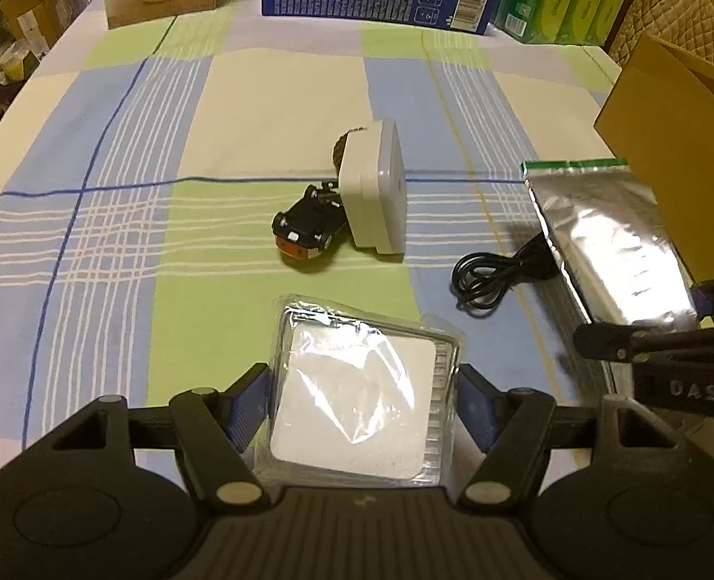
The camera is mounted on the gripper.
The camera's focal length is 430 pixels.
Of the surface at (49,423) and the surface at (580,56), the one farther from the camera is the surface at (580,56).
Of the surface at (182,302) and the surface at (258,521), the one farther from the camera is the surface at (182,302).
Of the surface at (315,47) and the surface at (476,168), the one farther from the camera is the surface at (315,47).
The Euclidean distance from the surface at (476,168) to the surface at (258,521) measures 31 cm.
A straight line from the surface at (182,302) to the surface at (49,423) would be 10 cm long.
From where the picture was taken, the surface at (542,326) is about 24 cm away.
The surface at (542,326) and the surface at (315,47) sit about 33 cm from each other.
